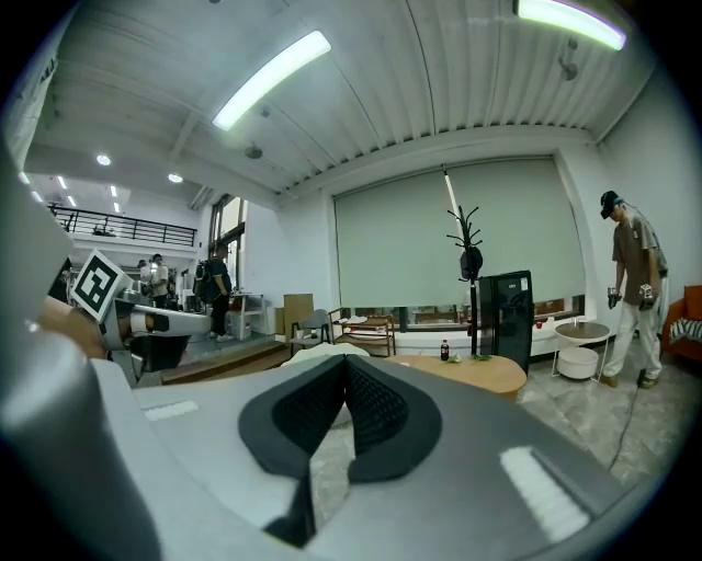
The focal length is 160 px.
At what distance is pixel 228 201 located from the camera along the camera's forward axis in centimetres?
474.3

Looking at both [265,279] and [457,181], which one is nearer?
[457,181]

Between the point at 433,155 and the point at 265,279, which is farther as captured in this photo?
the point at 265,279

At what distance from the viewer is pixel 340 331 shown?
2.232 meters

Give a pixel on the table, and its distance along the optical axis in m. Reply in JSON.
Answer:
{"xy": [482, 375], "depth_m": 0.743}

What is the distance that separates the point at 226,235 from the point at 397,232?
16.413 feet

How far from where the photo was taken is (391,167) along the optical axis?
1.983 metres

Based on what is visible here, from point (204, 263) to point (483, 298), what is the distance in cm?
369.1

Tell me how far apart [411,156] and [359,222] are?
3.765ft

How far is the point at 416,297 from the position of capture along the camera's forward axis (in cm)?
194.4

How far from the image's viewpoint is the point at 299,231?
2.614 m

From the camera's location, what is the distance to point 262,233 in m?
3.108

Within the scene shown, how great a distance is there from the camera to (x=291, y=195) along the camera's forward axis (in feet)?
8.358

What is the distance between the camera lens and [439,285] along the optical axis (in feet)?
5.982

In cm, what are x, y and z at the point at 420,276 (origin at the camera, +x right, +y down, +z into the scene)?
(89.3, 3.5, 193.0)

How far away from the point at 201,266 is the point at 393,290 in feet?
9.712

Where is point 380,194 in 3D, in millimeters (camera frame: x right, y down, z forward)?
(458, -1127, 2194)

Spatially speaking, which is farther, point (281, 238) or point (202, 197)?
point (202, 197)
